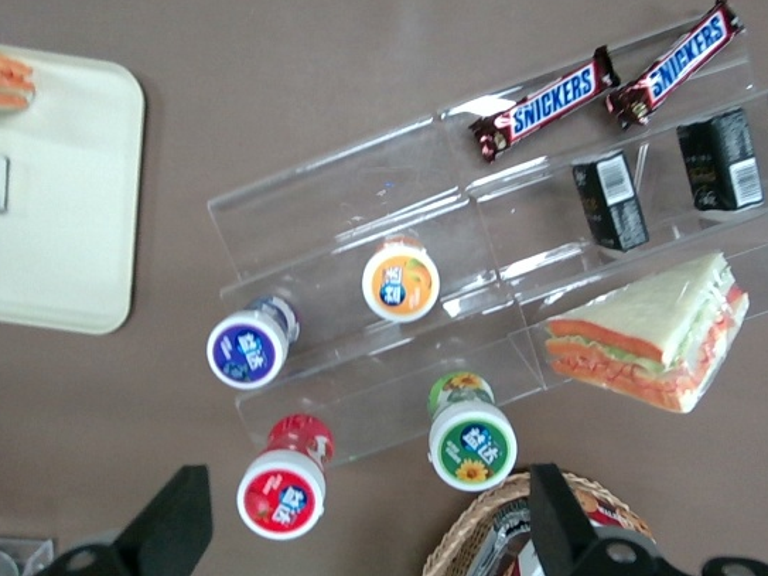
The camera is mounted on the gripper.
Looking at the image, how far left or right of the fingertips is the sandwich @ (652,338) in mm? Format: JSON Positive means right.
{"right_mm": 151}
How far should the end effector advance along its axis to be level with the sandwich @ (652,338) in mm? Format: JSON
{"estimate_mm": 165}
